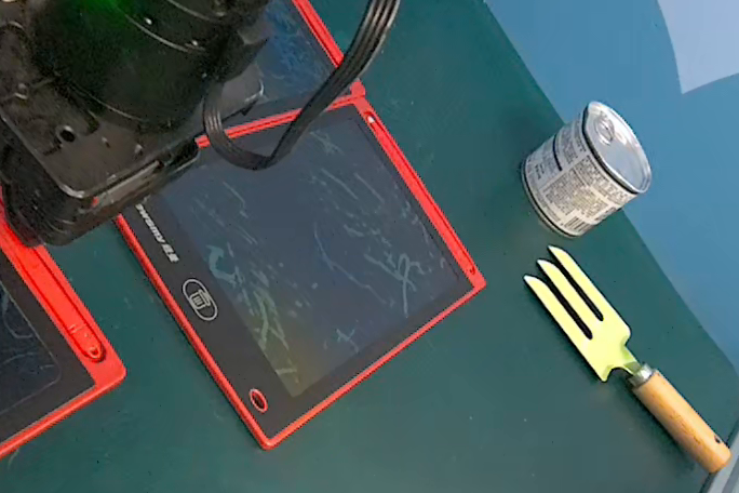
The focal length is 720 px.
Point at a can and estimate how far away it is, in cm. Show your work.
Position in the image: (586, 170)
Opposite edges: (538, 210), (634, 133)
Size in the image = √((634 - 538)² + (210 - 133)²) = 123 px
Real size ≈ 9.0 cm
Distance = focal length × real size / size in the image = 720 × 9.0 / 123 = 52.7 cm
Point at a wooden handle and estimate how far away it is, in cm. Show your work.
Position in the image: (658, 395)
Opposite edges: (636, 372), (723, 467)
Size in the image = √((723 - 636)² + (467 - 372)²) = 129 px
Real size ≈ 9.2 cm
Distance = focal length × real size / size in the image = 720 × 9.2 / 129 = 51.3 cm
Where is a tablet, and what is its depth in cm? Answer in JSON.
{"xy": [305, 264], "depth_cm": 38.2}
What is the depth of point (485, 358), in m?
0.439
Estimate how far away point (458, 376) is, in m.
0.419
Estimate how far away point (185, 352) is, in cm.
32.1
